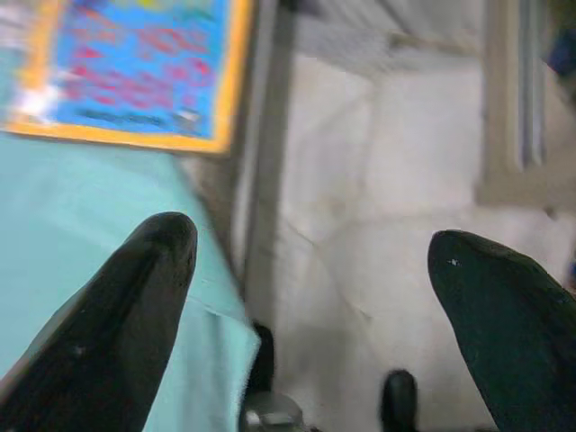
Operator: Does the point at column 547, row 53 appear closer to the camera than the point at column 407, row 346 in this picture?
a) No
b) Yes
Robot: a
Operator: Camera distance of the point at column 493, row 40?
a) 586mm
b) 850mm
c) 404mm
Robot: b
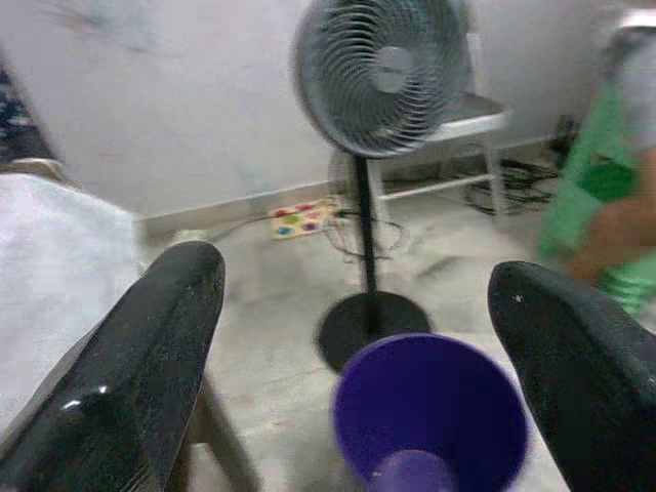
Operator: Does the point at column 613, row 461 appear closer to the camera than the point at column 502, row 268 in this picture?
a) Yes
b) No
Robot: a
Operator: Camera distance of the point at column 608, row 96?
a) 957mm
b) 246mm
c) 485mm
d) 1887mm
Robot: a
